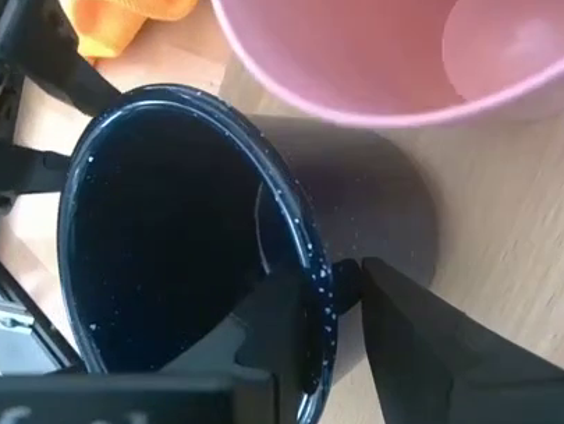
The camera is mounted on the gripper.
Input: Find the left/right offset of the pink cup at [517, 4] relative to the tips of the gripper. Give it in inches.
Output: 2.6 right
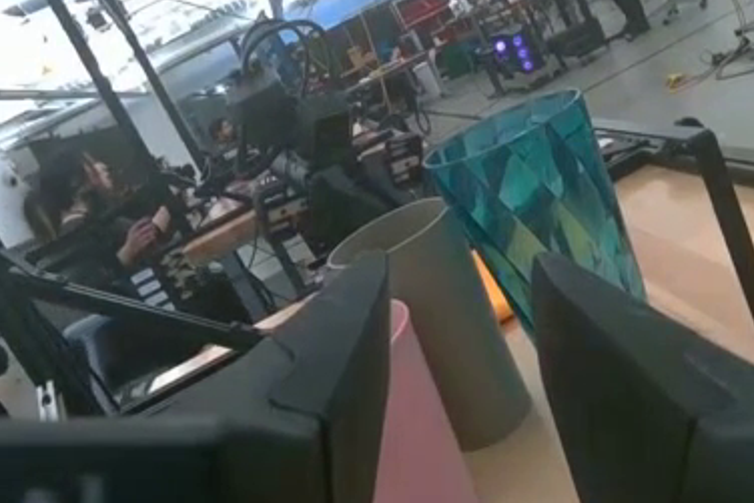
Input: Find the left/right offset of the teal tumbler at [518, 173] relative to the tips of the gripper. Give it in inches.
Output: 1.6 right
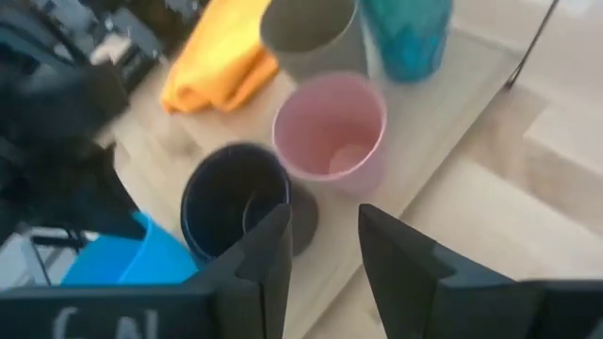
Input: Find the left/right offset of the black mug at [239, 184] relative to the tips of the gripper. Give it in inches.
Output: 2.9 left
